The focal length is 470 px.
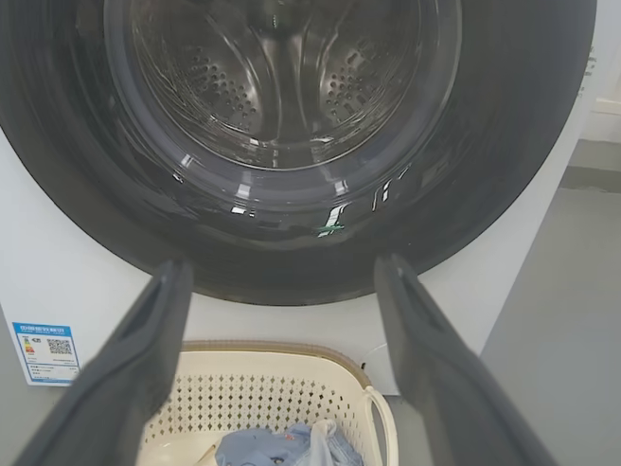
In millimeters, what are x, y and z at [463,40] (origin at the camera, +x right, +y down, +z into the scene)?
(123, -154, 361)

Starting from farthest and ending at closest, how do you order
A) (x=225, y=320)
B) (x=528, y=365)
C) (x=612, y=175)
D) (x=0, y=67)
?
(x=612, y=175) > (x=528, y=365) > (x=225, y=320) > (x=0, y=67)

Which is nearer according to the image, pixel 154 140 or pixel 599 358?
pixel 154 140

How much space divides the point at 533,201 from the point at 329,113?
228 mm

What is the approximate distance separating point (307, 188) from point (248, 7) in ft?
0.600

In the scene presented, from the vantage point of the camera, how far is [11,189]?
1.382 feet

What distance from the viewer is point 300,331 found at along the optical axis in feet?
1.845

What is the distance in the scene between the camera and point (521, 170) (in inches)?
15.96

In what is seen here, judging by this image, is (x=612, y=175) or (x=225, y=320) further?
(x=612, y=175)

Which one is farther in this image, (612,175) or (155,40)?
(612,175)

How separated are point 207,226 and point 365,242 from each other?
151 millimetres

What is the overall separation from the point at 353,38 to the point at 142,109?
0.663ft

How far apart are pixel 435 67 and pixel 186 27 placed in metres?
0.221

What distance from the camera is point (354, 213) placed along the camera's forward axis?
449mm

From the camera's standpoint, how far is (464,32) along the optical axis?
357 millimetres

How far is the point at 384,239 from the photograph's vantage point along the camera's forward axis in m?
0.446

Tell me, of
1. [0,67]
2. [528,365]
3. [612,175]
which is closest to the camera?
[0,67]

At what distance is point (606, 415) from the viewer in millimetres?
690

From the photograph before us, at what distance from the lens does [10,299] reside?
0.500m

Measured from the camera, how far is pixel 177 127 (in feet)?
1.408

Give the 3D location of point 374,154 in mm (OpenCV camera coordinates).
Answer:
(63, -77, 457)

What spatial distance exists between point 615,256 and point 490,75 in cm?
89.3

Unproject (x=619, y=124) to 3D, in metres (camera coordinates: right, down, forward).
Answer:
(0.967, -0.338, 1.436)
